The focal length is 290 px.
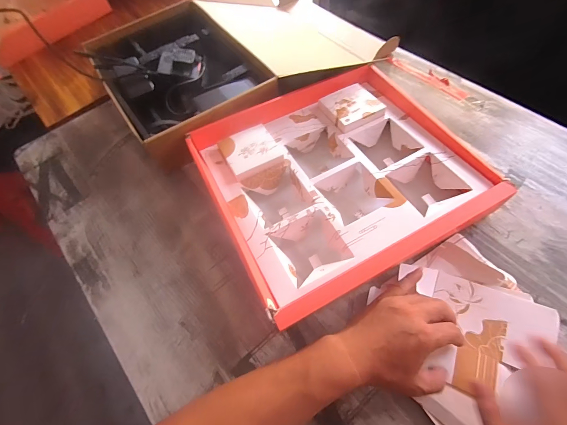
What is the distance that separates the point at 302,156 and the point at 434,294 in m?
0.308

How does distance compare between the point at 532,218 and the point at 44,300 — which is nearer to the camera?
the point at 532,218

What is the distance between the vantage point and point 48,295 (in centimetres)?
124.9

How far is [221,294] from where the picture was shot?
0.423 meters

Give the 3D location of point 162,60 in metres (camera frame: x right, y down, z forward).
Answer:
(-0.241, -0.302, 0.586)

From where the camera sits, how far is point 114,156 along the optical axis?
57.7 cm

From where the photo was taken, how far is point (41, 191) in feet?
1.796

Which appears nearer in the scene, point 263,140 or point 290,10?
point 263,140

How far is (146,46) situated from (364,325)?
760 mm

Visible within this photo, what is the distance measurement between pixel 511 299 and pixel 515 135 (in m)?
0.322

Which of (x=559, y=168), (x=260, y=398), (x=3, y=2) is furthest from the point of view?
(x=3, y=2)

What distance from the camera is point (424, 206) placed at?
1.470 feet

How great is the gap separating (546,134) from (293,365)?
60.1 cm

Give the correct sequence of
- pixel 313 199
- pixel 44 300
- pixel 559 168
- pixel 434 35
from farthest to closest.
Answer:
pixel 44 300
pixel 434 35
pixel 559 168
pixel 313 199

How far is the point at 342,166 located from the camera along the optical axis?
475 mm

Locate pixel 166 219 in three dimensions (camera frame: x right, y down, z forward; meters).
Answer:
(-0.197, 0.012, 0.494)

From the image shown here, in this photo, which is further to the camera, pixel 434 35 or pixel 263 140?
pixel 434 35

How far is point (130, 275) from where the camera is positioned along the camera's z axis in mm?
450

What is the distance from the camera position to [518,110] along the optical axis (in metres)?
0.567

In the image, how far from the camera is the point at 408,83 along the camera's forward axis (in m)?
0.618

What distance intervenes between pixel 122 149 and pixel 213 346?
42.5 cm

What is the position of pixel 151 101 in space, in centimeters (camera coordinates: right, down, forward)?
(-26.3, -22.0, 58.4)

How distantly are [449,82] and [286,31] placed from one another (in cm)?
39.0
